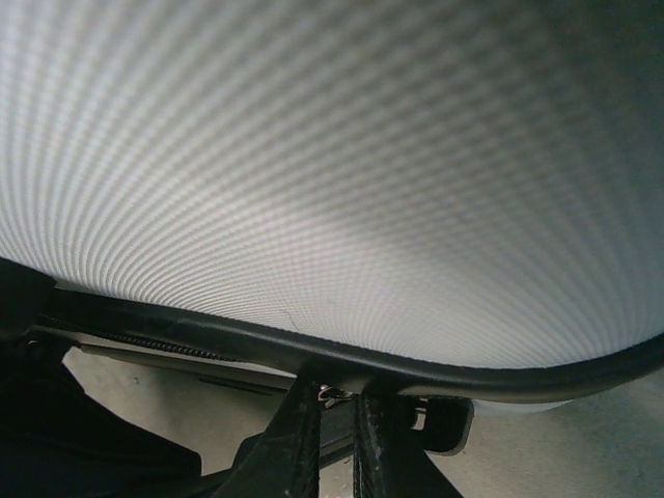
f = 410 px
Q1. Please determine how far apart the point at (158, 299) and the point at (527, 351) are. Answer in centimetres. Round it. Digits only.
A1. 7

Q2. Depth-wise, the point at (161, 383) or the point at (371, 387): which comes first?
A2. point at (371, 387)

Q3. How far from the camera would you say the point at (330, 341) is (centimetres)? Round it. Digits only.
A3. 8

Q4. Checking: how far is the point at (161, 383) from the point at (330, 341) (centimetres)? Round it. Digits only.
A4. 19

